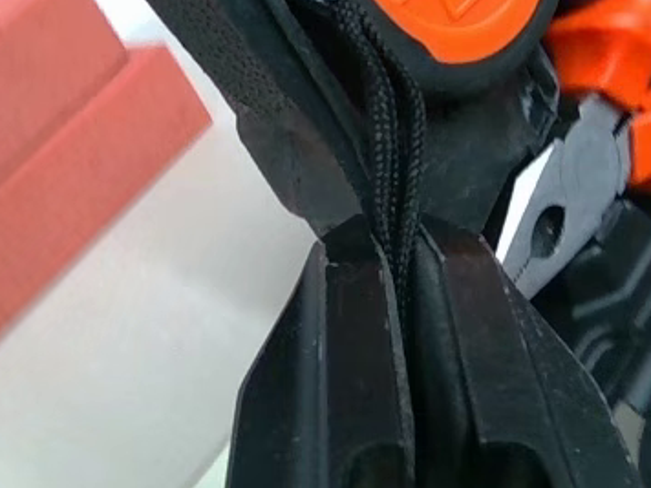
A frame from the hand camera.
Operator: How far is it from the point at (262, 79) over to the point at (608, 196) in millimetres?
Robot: 85
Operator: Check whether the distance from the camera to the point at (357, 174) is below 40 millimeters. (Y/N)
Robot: N
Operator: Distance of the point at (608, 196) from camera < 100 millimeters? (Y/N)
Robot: N
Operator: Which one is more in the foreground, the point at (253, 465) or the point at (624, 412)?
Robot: point at (253, 465)
